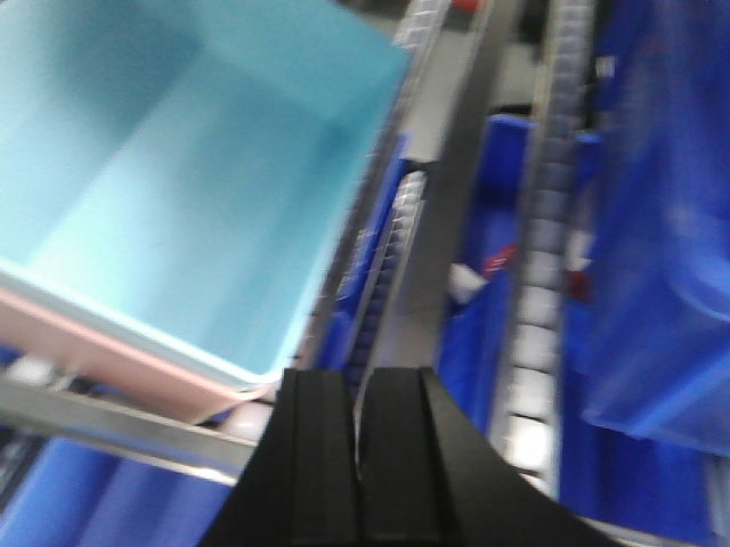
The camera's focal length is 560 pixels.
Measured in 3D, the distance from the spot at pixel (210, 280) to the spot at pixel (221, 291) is 1.2 cm.
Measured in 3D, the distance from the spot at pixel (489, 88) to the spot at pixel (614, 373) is 33.0 cm.
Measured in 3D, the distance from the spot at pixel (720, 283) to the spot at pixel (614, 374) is 15.1 cm.
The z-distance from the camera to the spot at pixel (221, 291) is 42.5 cm.
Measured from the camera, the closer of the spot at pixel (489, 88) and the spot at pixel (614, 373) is the spot at pixel (614, 373).
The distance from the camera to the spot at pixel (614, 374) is 36.4 cm.
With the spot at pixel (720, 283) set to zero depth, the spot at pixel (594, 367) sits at 17.2 cm.
